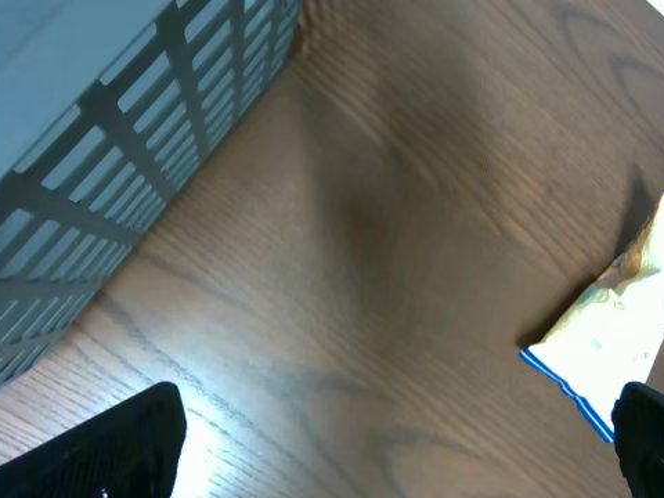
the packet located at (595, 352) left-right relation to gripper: right
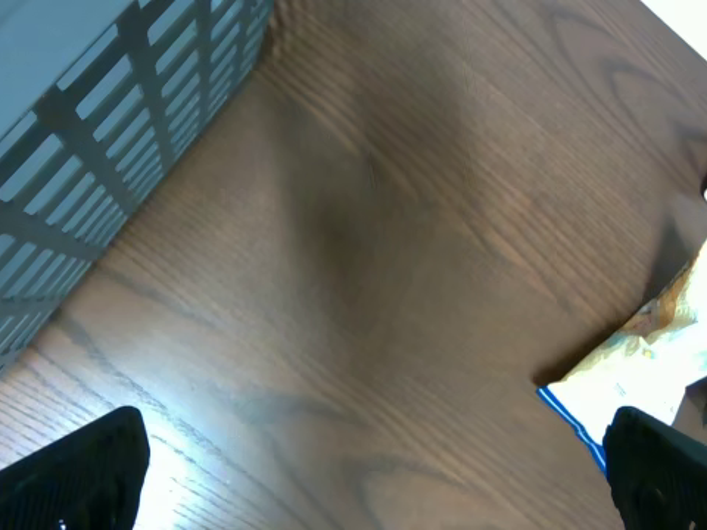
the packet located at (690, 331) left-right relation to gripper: right
